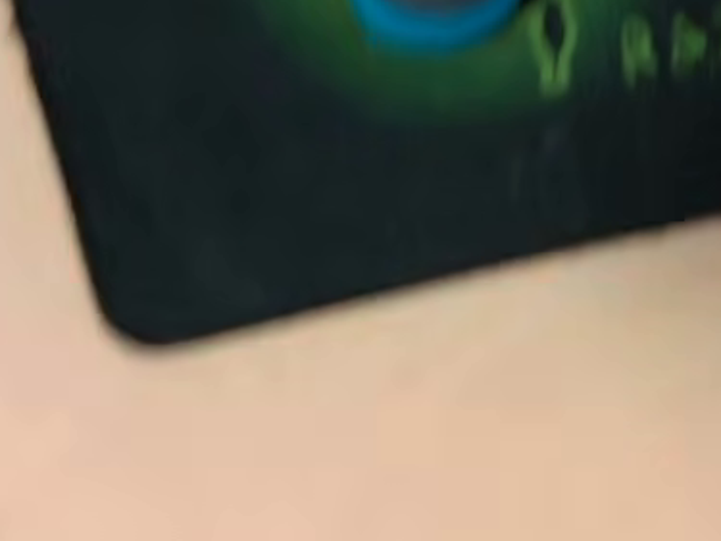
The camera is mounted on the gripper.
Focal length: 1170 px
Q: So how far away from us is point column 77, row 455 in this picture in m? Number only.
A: 0.377
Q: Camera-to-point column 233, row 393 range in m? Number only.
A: 0.379
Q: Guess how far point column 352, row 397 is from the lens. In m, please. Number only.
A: 0.381
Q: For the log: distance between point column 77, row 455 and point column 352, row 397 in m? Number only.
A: 0.088
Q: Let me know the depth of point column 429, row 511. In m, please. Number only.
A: 0.381
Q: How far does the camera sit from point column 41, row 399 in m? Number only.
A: 0.377
